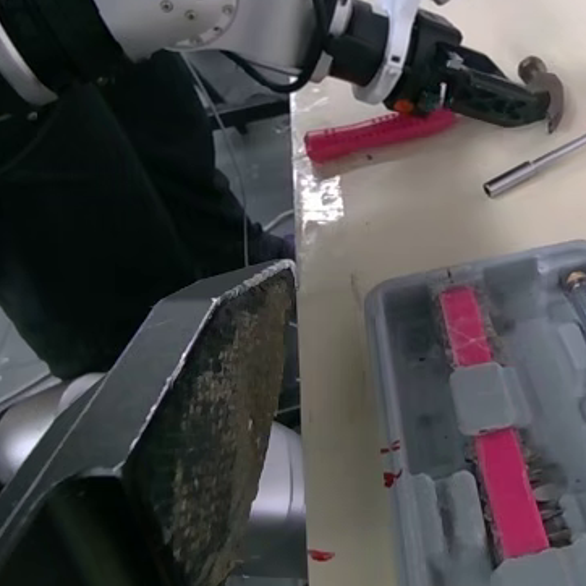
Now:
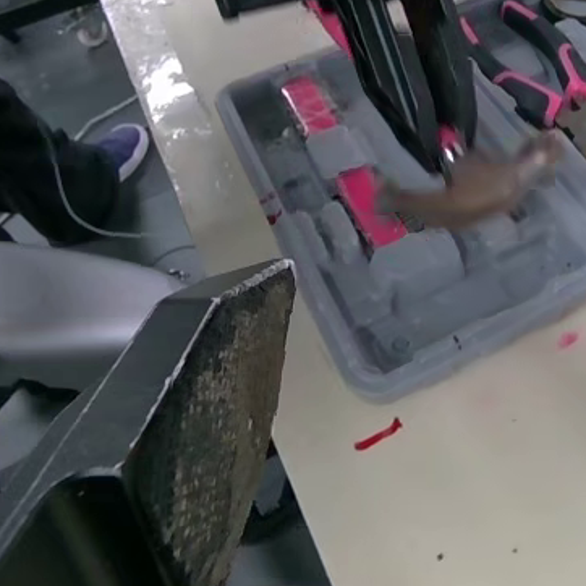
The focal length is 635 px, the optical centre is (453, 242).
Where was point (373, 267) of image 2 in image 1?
[495, 584]
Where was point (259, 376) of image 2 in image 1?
on the gripper
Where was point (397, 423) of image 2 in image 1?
out of view
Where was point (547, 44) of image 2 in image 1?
out of view
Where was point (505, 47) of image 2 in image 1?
out of view
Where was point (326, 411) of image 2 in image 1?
out of view
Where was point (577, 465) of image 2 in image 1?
out of view
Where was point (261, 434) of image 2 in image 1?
on the gripper
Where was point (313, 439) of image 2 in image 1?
out of view
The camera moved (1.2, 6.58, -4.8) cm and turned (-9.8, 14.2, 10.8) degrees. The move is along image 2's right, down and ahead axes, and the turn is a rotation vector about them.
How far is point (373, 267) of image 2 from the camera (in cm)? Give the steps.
Match in image 1: (495, 584)
Lens distortion: small
Without the rotation = (495, 584) rotated by (9.8, -14.2, -10.8) degrees = (389, 457)
Disparity in y = 457 - 267 = 190 px
Pixels from centre = 457 - 242 = 215 px
Depth = (focal length * move down - pixels from centre * move ahead) / disparity = (635 * 6.58 - 215 * (-4.8)) / 190 = (4178.3 - (-1032)) / 190 = 5210.3 / 190 = 27.4 cm
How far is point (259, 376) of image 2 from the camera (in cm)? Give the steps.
Match in image 1: it moves with the camera, so can't triangulate
Estimated depth ~ 8.4 cm
